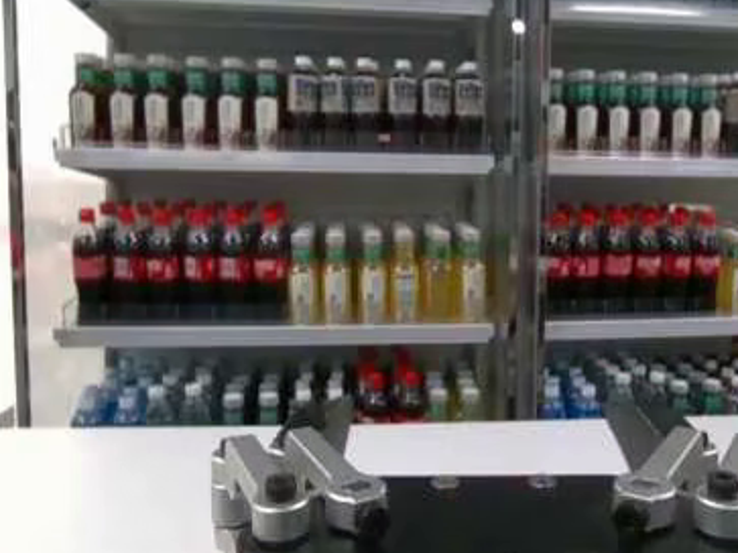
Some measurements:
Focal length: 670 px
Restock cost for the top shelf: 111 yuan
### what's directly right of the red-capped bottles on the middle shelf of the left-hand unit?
It's a group of bottles of yellow drink with pale caps.

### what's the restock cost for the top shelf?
111 yuan

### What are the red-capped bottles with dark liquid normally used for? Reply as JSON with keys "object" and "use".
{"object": "red-capped bottle", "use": "holding a soft drink"}

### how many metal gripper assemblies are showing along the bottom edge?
Two

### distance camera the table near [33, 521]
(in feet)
About 1.6 ft

